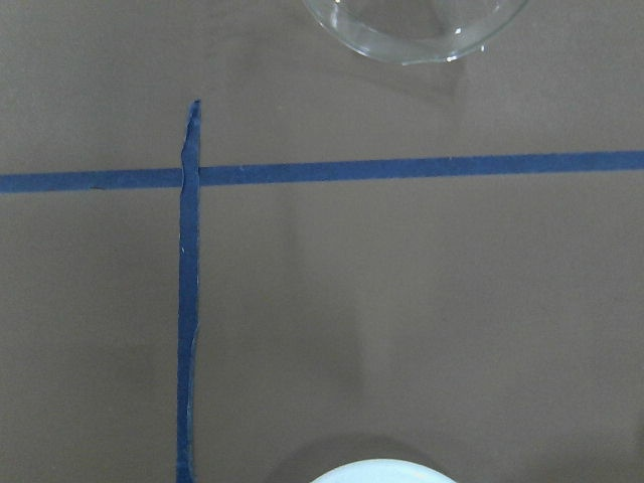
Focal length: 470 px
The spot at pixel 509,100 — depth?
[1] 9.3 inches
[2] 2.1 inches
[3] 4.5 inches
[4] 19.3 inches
[1] 9.3 inches
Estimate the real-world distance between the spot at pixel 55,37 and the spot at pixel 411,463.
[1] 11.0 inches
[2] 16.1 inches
[1] 11.0 inches
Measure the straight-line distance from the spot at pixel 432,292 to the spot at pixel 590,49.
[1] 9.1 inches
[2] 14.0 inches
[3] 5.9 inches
[3] 5.9 inches
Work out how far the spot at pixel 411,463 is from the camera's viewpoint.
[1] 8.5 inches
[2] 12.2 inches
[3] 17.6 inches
[1] 8.5 inches
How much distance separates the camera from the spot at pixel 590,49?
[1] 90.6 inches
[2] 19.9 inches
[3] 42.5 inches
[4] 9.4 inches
[4] 9.4 inches
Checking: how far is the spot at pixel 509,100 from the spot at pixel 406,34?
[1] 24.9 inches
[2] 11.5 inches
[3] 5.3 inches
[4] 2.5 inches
[4] 2.5 inches
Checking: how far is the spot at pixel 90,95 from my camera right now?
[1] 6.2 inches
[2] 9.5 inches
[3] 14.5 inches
[2] 9.5 inches
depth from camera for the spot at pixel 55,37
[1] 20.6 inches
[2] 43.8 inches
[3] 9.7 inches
[3] 9.7 inches
